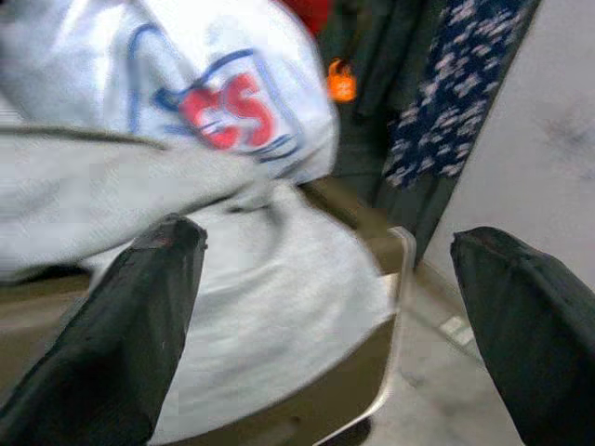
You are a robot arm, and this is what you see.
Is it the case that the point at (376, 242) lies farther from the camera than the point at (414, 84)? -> No.
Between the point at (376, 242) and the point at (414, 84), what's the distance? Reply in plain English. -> Between the point at (376, 242) and the point at (414, 84), the distance is 0.617m.
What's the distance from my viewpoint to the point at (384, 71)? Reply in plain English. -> Seen from the camera, the point at (384, 71) lies at a depth of 0.861m.
